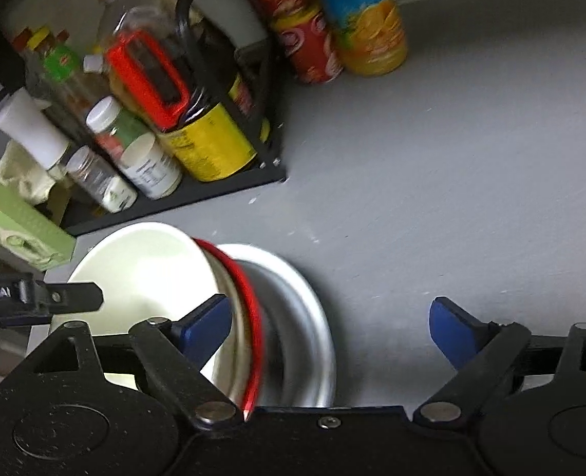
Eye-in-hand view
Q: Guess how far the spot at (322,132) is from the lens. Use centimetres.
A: ~39.1 centimetres
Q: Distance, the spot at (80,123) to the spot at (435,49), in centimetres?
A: ~42.7 centimetres
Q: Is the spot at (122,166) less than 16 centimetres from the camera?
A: no
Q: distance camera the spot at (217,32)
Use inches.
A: ~14.5 inches
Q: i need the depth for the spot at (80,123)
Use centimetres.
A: ~38.7 centimetres
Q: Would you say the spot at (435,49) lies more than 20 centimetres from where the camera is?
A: yes
